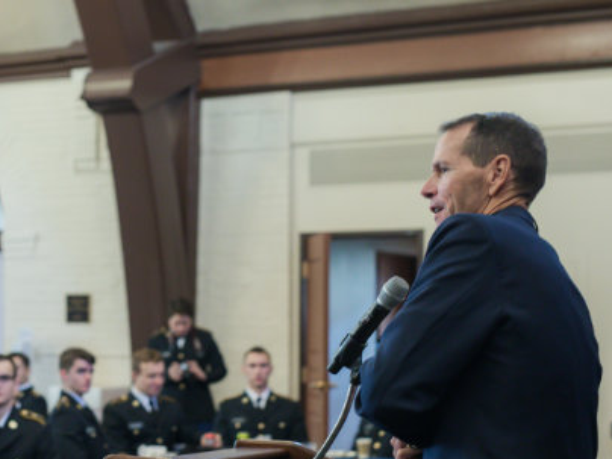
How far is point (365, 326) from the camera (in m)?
1.800
